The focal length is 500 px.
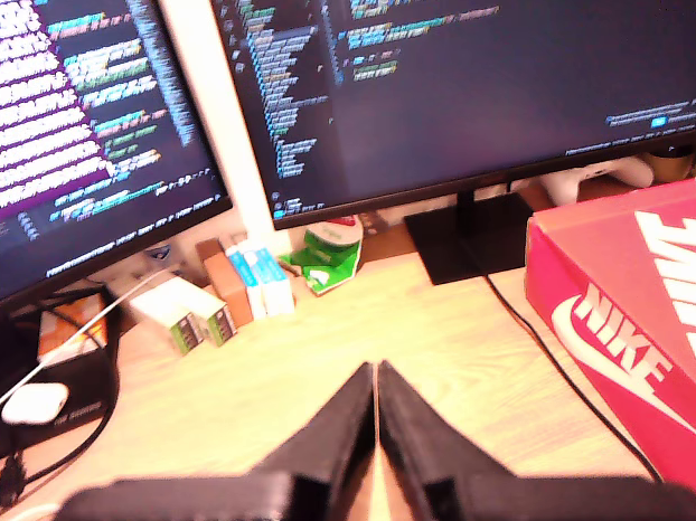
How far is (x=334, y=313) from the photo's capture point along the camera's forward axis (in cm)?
64.5

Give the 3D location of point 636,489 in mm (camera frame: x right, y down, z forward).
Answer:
(31, 25, 54)

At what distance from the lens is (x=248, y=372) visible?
22.97 inches

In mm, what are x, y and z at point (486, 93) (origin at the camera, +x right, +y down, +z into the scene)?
(155, -188, 569)

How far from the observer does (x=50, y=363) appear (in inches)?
24.33

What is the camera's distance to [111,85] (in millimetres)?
532

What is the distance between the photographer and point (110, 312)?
0.691 meters

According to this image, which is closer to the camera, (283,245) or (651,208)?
(651,208)

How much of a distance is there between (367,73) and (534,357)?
35.1cm

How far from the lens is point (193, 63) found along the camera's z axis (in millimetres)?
600

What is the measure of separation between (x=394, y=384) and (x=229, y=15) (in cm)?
49.2

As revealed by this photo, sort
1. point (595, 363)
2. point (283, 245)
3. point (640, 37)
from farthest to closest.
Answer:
point (283, 245) > point (640, 37) > point (595, 363)

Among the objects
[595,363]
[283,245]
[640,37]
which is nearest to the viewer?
[595,363]

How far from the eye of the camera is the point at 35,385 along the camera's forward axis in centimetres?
57.1

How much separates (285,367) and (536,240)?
31.1 cm

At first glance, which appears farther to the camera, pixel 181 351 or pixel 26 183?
pixel 181 351

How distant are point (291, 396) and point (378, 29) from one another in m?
0.397

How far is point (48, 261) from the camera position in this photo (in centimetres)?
54.3

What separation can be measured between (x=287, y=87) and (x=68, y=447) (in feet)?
1.446

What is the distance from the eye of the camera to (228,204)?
2.174 ft

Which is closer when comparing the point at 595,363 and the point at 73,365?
the point at 595,363

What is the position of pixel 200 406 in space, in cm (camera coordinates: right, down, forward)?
(-16.0, 15.9, 55.4)

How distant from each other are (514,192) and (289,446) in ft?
2.525
